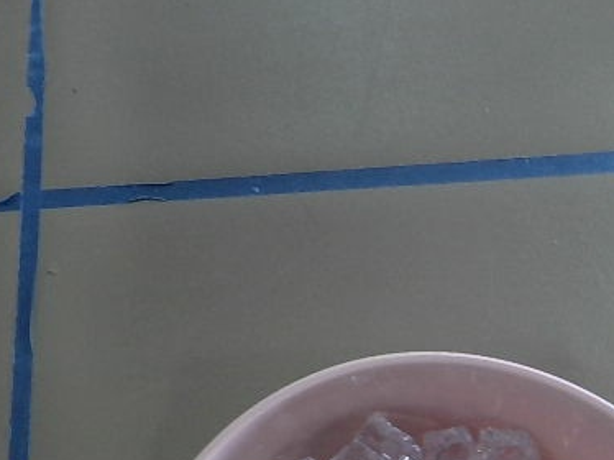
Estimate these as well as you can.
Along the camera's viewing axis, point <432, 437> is 299mm out.
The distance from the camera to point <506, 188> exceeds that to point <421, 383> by 101mm.
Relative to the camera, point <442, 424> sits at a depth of 301mm.
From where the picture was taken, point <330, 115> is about 379mm away.
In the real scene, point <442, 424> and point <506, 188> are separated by 123mm, point to point.
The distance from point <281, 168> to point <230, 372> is 102mm.
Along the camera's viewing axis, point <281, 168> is 373mm out.
